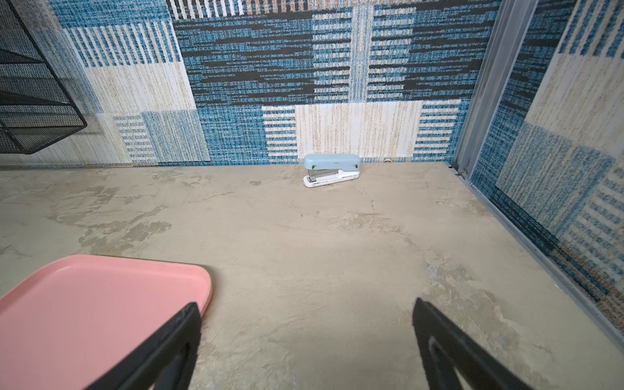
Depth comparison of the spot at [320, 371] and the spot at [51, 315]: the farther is the spot at [51, 315].
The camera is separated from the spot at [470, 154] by four hundred forty-eight millimetres.
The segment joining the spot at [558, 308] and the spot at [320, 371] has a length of two hundred thirty-six millimetres.
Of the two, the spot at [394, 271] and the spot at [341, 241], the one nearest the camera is the spot at [394, 271].
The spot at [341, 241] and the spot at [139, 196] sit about three hundred seventy-seven millimetres from each other.
